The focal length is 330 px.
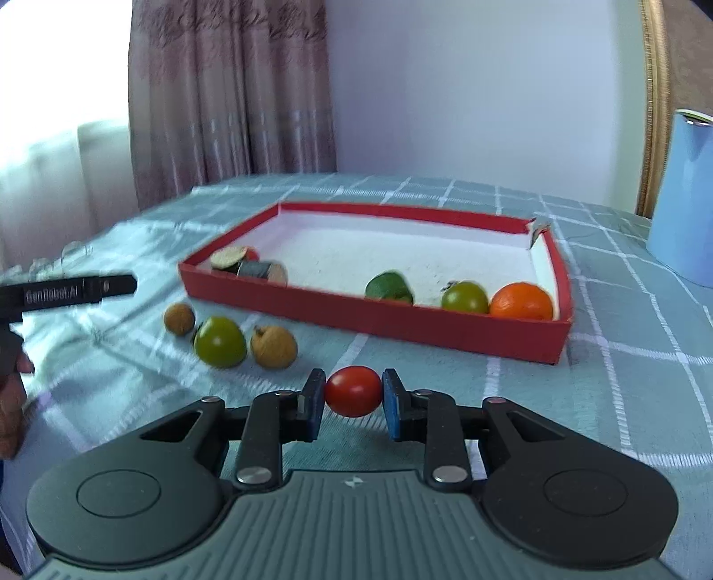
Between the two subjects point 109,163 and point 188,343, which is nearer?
point 188,343

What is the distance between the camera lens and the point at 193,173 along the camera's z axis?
0.952m

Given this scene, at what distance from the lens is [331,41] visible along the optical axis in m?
1.115

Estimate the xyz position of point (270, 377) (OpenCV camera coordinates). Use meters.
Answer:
(-0.050, 0.049, 0.199)

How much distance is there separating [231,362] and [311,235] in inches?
8.71

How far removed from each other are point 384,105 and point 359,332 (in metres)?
1.211

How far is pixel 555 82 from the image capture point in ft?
2.432

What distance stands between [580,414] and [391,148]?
1.262 metres

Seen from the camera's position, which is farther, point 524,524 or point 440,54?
point 440,54

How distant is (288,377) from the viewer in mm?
198

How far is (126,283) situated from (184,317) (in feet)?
0.176

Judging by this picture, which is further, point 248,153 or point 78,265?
point 248,153

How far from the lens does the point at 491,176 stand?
104.3cm

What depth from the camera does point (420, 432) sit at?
89mm

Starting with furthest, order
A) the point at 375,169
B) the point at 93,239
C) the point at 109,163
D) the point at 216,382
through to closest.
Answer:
the point at 375,169 > the point at 109,163 > the point at 93,239 > the point at 216,382

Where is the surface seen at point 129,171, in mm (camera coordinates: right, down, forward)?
(-733, -417, 866)

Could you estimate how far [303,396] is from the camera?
0.327 ft

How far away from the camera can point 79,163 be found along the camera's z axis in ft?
2.256

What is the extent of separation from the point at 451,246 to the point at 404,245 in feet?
0.167

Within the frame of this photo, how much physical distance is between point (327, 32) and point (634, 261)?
4.674ft

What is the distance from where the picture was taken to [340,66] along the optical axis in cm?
116.2

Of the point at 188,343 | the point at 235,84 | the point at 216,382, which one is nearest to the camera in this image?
the point at 216,382

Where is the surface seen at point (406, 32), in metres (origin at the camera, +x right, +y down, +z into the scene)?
(0.202, -0.984, 0.939)
